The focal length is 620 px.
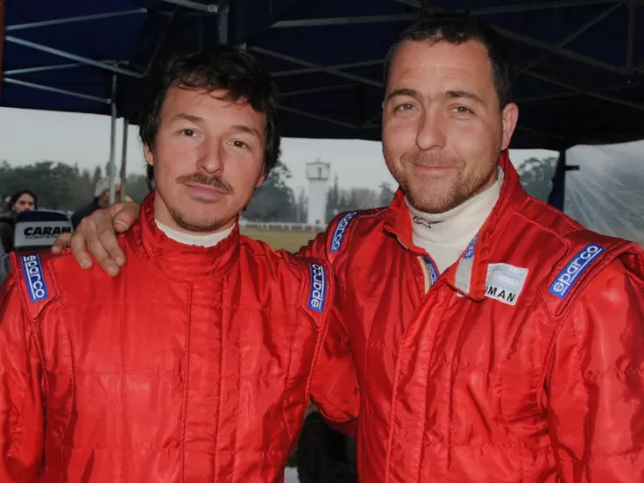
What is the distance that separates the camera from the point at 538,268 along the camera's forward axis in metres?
1.37

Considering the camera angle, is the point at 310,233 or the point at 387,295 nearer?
the point at 387,295

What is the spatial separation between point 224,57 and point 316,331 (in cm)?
80

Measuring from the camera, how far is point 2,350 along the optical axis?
4.61ft

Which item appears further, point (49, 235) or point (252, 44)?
point (252, 44)

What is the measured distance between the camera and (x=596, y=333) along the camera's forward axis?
1.26 m

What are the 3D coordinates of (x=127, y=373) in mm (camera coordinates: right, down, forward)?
(-462, 314, 1465)

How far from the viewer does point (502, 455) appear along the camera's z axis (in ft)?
4.49

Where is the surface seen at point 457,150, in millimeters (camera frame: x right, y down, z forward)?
(329, -220, 1501)

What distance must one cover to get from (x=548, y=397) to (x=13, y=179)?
36.6 ft

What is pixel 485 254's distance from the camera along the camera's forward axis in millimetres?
1431

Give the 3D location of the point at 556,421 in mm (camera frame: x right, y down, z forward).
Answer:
(496, 380, 1312)

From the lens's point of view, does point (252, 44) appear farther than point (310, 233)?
No

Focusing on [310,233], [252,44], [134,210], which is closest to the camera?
[134,210]

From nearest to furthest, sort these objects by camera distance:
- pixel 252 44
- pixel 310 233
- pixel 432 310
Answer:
pixel 432 310 → pixel 252 44 → pixel 310 233

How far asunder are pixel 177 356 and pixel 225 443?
9.2 inches

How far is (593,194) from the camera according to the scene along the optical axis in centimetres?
626

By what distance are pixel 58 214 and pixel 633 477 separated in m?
2.82

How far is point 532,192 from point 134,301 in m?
6.64

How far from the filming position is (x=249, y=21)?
12.1ft

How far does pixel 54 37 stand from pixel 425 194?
5.88m

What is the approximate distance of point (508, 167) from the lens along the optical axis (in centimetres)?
159

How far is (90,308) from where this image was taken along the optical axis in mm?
1486
